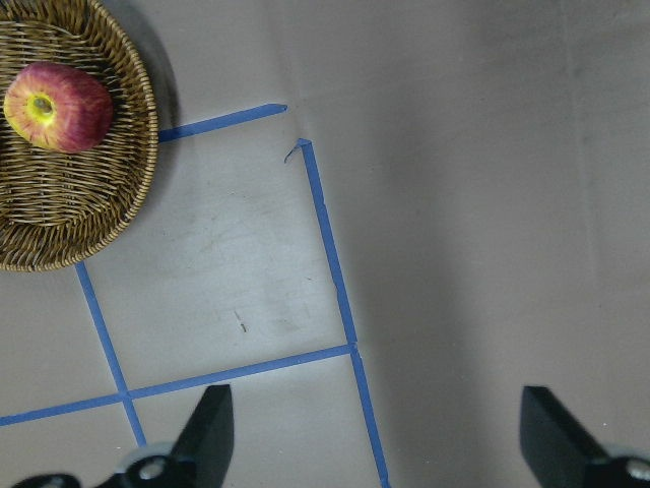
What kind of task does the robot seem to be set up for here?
Picking and placing fruit
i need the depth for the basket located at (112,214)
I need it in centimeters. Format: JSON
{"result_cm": 41.0}
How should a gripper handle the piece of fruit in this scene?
Grip it gently to avoid bruising
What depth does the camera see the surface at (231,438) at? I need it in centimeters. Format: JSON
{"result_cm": 14.6}
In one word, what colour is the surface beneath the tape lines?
Grey
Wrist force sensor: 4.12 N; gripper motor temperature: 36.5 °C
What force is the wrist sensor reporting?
The wrist sensor is reporting a force of 4.12 N.
